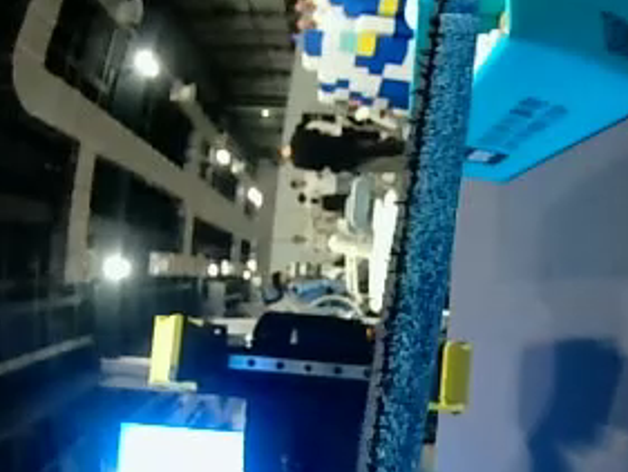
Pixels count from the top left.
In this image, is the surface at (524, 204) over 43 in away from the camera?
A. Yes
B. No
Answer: B.
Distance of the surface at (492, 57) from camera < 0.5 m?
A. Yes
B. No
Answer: A.
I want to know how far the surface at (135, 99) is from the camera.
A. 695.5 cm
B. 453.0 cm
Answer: A.
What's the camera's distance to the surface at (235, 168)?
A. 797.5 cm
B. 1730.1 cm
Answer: A.
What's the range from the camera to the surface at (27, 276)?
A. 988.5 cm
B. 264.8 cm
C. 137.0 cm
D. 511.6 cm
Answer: D.
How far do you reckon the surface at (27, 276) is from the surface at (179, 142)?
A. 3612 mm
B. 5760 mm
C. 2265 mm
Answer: A.
